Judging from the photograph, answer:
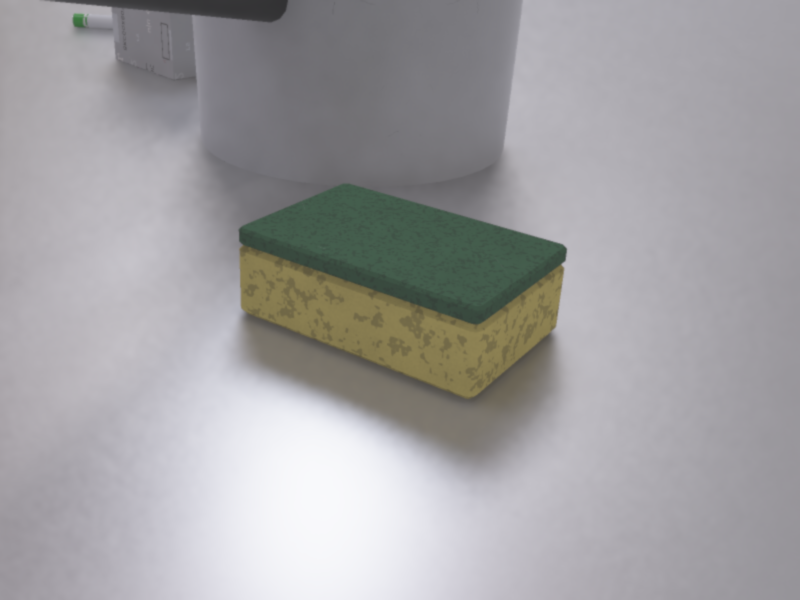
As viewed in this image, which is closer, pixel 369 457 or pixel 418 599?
pixel 418 599

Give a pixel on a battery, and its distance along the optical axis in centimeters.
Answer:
(92, 21), 73.4 centimeters

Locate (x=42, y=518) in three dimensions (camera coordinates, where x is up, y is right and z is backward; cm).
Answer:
(-5.2, -8.6, -22.6)

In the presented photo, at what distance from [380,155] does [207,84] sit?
3.80 inches

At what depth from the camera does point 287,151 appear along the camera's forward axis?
0.44 meters

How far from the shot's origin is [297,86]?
426mm

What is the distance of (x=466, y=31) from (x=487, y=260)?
17.2 centimetres

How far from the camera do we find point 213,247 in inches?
14.72

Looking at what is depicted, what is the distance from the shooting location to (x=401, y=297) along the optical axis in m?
0.28

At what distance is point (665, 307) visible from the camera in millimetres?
346

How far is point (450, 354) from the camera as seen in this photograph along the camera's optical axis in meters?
0.28

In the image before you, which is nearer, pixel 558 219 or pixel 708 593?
pixel 708 593

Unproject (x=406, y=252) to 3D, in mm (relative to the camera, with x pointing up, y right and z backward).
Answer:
(15, 2, -300)

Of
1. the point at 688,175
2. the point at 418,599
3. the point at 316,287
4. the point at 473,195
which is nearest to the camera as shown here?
the point at 418,599

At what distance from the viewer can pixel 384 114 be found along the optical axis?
43.0 cm

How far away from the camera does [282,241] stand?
30.2 cm

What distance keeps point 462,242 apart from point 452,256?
1.2 centimetres

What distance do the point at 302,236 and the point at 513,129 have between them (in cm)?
27.0
